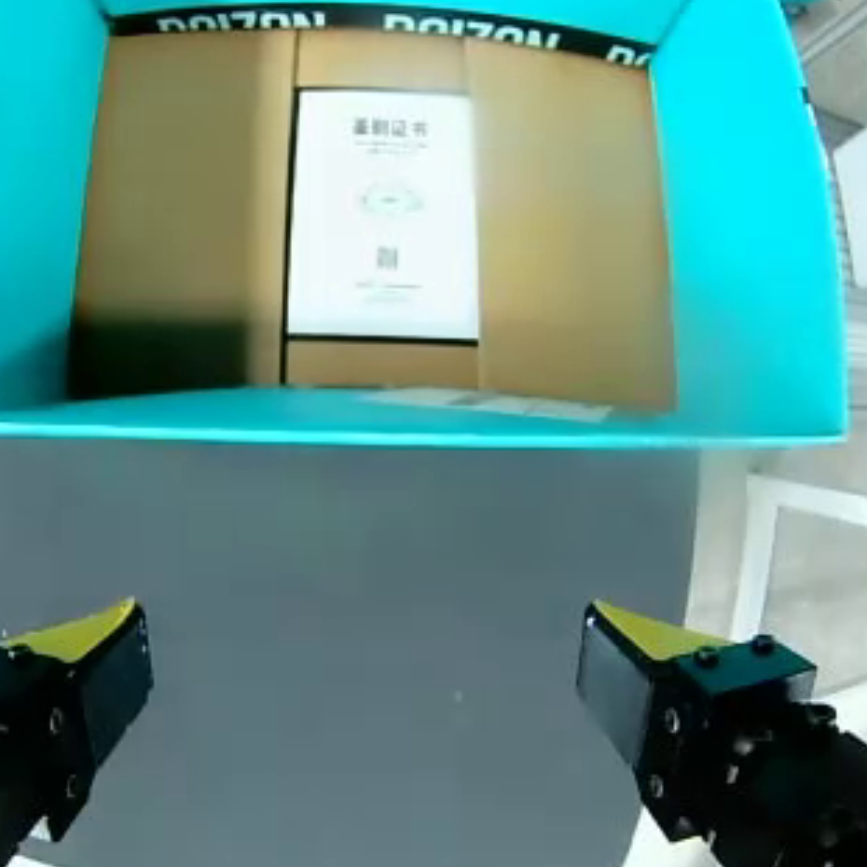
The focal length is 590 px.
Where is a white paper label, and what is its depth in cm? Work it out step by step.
Pixel: (381, 166)
Endpoints: (293, 211), (475, 217)
Size in the image = sqrt((475 - 293)**2 + (217 - 211)**2) = 182 px
True size ~ 11.2 cm
Depth = focal length * true size / size in the image = 590 * 11.2 / 182 = 36.3 cm
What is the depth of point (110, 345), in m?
0.342
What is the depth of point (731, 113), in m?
0.262
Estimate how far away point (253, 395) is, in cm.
29.8
